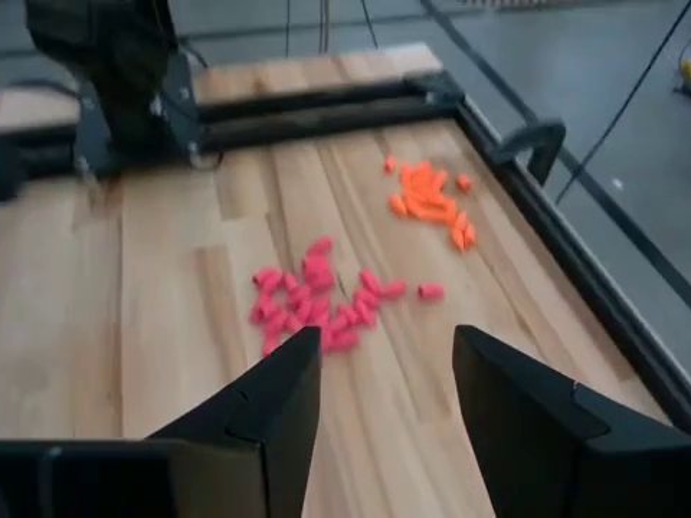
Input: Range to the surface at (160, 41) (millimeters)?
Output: 441
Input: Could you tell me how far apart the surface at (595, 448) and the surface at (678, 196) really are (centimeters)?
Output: 214.6
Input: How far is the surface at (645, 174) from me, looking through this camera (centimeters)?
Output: 185.5
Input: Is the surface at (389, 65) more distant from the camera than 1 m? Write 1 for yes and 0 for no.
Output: 0
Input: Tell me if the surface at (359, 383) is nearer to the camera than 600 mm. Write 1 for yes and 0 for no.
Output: 1
